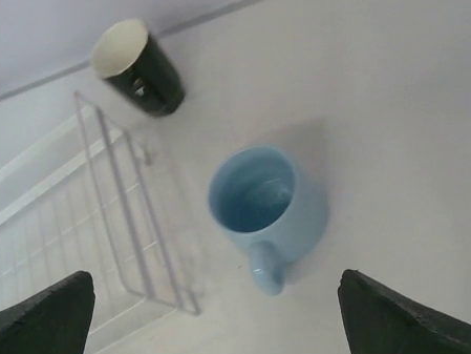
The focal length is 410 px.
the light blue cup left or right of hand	Right
